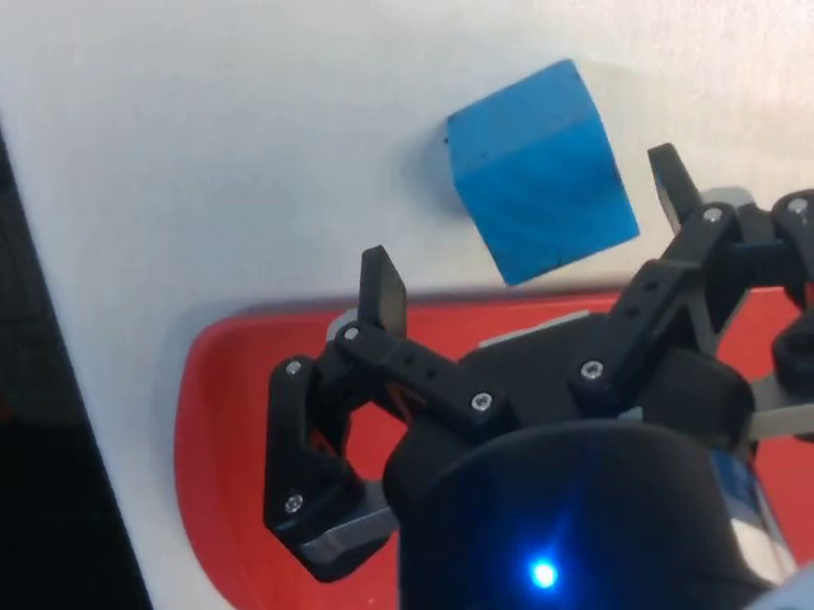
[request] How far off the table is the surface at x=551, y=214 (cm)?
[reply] It's 5.0 centimetres up.
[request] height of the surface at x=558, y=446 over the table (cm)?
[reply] Its height is 19.3 centimetres.
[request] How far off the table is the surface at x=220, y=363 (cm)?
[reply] Its height is 1.6 centimetres.
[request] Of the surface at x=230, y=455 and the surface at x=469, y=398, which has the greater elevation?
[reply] The surface at x=469, y=398 is higher.
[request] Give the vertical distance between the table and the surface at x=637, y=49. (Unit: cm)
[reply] It's 0.0 centimetres up.
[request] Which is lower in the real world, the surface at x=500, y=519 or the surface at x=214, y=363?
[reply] The surface at x=214, y=363 is lower.
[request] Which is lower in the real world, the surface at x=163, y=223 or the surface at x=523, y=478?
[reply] It's the surface at x=163, y=223.
